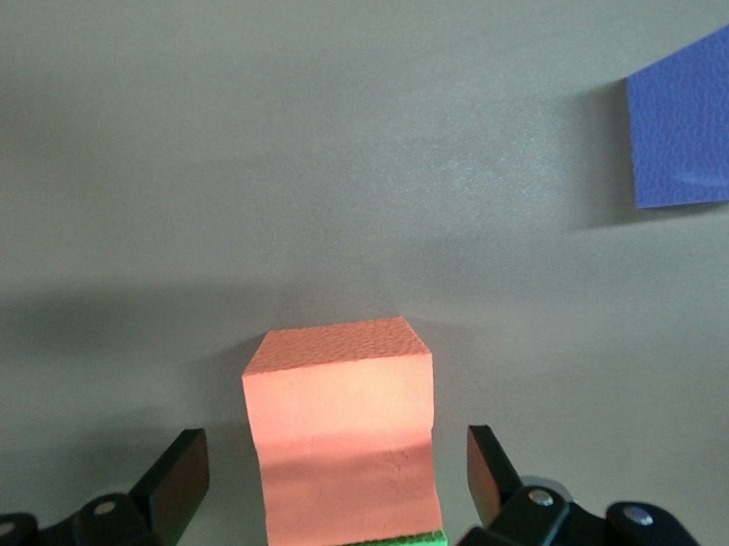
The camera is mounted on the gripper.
Q1. If you rotated the image a full 360 degrees, which side of the orange block near (x=340, y=393) would the purple block near (x=679, y=93) be on, left or right?
[a] left
[b] right
A1. b

Q2. Taking x to grow rightward, would the offset dx = x_object - x_centre for the purple block near (x=679, y=93) be negative or positive?
[a] negative
[b] positive
A2. b

